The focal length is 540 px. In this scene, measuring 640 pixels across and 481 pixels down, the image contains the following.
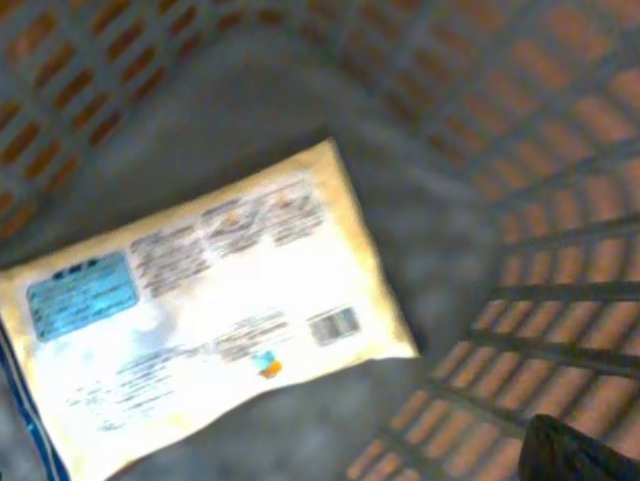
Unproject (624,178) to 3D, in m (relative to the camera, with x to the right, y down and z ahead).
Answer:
(0.122, -0.025, 0.230)

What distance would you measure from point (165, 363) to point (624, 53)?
0.240 meters

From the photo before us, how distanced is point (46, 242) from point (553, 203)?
0.897 ft

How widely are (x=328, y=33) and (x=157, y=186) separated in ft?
0.427

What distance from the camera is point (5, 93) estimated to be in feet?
0.693

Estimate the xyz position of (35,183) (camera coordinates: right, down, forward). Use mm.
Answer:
(-152, -31, 272)

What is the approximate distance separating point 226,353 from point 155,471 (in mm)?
86

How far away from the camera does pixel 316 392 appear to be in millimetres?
312

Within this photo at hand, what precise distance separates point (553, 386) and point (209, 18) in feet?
0.805

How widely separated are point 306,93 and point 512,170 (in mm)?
124

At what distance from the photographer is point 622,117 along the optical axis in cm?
21.6

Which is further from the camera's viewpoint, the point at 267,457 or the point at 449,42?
the point at 267,457

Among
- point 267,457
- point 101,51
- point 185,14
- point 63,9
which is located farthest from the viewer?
point 267,457

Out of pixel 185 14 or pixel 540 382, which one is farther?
pixel 185 14

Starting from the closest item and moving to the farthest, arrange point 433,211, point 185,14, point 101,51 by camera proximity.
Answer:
point 101,51, point 185,14, point 433,211

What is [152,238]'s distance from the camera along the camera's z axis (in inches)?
11.66

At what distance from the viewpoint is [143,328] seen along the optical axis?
0.926 feet

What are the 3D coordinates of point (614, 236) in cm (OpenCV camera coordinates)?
(12.4, -0.1, 24.0)

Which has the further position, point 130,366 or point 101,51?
point 130,366

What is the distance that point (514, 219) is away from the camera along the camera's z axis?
0.308 metres

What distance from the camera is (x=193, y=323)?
0.286 m

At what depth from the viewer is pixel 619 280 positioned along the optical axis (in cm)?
22.9

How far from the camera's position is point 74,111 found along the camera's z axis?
258 mm
